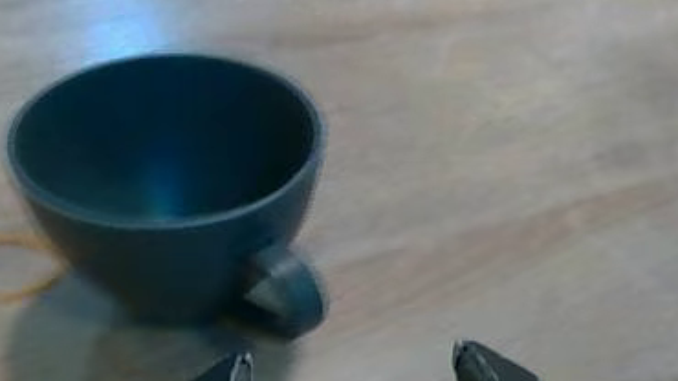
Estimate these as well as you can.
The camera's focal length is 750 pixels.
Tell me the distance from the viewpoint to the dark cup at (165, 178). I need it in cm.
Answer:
About 27 cm
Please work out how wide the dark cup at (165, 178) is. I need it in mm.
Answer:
About 81 mm
